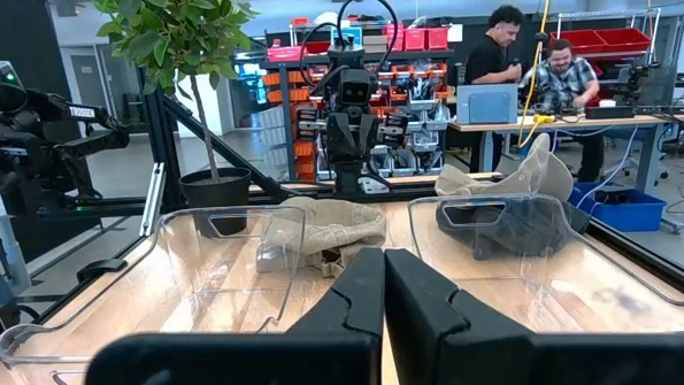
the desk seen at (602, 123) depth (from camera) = 233.8 cm.
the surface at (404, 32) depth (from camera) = 225.0 cm.
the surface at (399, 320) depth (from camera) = 8.3 cm.
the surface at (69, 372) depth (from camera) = 21.5 cm.
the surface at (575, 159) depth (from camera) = 295.6 cm.
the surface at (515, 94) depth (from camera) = 224.5 cm.
